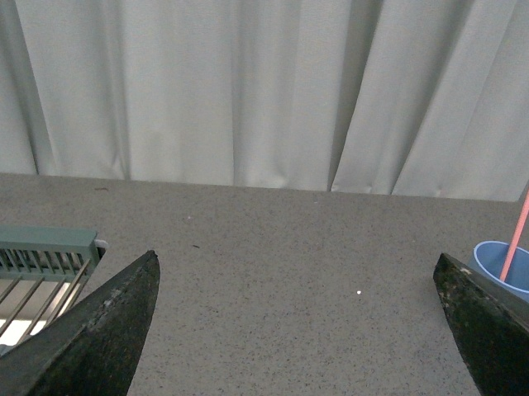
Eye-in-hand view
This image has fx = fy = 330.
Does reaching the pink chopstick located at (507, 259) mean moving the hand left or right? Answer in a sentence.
For alignment with the pink chopstick located at (507, 259), the direction of travel is right.
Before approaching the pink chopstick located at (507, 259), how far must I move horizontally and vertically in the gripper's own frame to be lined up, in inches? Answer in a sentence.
In the tool frame, pointing the fingers straight at the pink chopstick located at (507, 259) calls for a shift of 10.8 inches to the right and 6.9 inches down.
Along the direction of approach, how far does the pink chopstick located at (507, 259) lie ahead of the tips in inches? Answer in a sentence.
To be level with the pink chopstick located at (507, 259), the gripper must still advance 8.5 inches.
